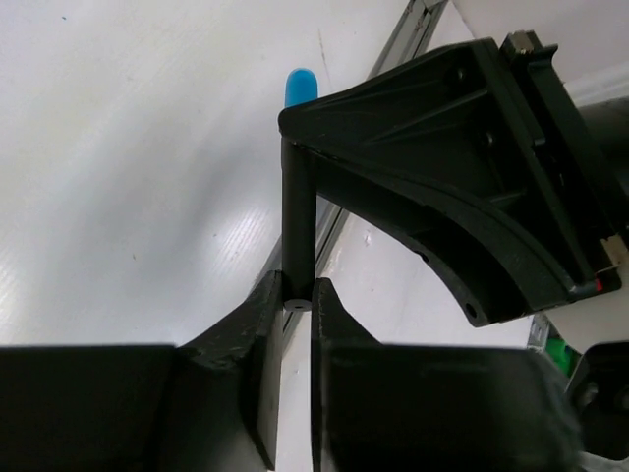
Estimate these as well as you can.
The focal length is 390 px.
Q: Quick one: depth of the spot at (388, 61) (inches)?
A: Roughly 21.0 in.
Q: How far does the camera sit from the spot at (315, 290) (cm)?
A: Roughly 12.5 cm.
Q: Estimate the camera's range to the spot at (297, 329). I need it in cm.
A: Roughly 41.3 cm.
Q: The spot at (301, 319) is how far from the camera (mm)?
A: Roughly 417 mm.
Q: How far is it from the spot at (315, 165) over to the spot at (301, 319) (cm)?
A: Roughly 27.9 cm.
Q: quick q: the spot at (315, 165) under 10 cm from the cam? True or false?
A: False.
